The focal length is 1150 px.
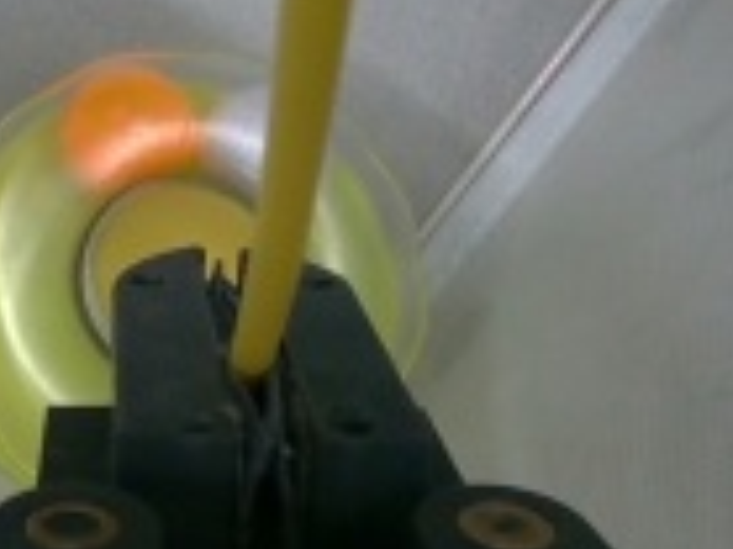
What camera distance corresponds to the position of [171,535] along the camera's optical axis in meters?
0.082

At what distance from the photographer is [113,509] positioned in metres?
0.075

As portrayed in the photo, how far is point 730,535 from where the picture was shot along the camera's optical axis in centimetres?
12.8

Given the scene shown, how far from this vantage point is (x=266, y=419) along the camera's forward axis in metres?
0.090

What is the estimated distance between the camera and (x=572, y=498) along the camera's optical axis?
16.1 centimetres

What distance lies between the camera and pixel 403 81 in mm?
263

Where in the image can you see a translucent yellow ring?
(23, 298)

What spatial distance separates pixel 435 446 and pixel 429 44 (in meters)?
0.192

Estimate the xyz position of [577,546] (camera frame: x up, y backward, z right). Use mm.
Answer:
(-17, -75, 12)

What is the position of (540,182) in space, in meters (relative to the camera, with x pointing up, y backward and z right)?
(0.020, -0.262, 0.036)

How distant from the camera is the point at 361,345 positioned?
0.315 feet

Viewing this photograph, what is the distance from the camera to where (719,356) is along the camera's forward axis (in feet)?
0.502
